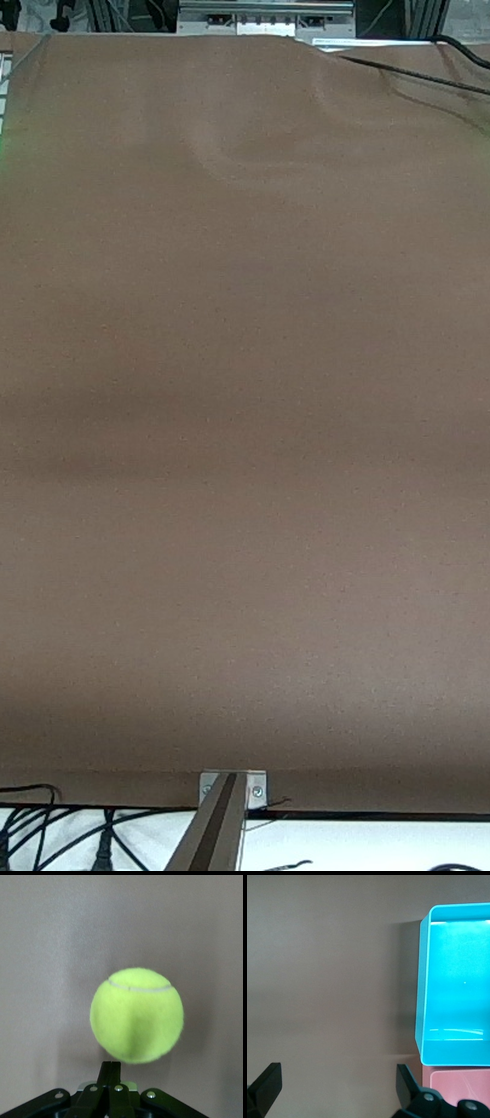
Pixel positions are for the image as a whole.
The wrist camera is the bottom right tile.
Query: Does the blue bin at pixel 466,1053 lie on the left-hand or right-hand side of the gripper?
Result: Right for the blue bin at pixel 466,1053.
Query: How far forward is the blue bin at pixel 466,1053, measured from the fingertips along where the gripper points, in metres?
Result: 0.268 m in the pointing direction.
